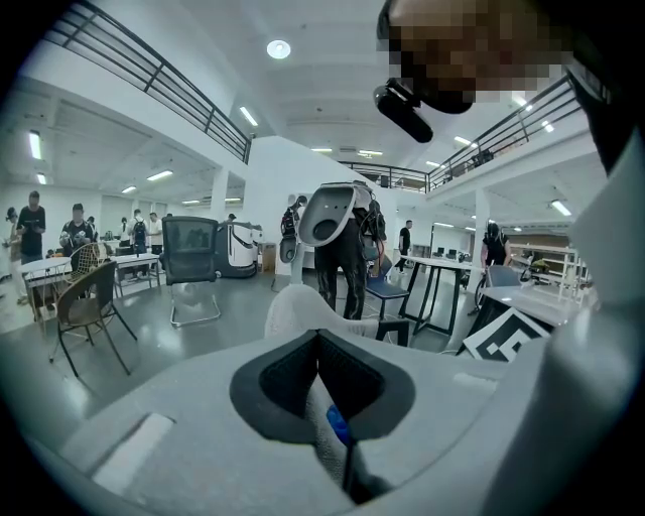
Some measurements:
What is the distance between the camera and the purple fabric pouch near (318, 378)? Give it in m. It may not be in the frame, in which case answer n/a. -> n/a
Work out how far the office chair near (190, 267) is from the camera's viewpoint. Give it in m. It may not be in the frame, in which case answer n/a. -> 1.18 m
